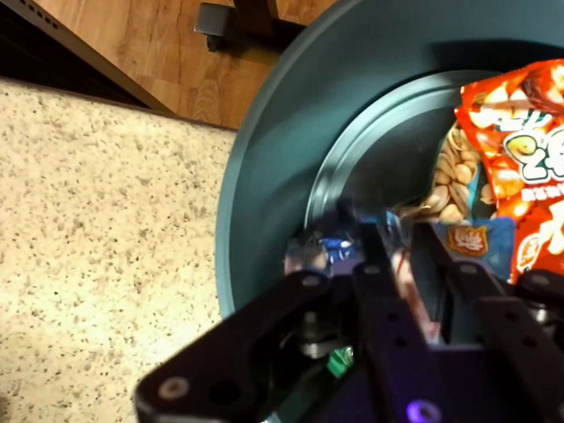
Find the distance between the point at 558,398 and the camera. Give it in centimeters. 7 cm.
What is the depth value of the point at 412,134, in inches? 11 in.
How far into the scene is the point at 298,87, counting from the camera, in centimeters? 22 cm.
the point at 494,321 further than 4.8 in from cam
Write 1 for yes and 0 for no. 0
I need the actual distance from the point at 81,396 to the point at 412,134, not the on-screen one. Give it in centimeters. 30 cm.
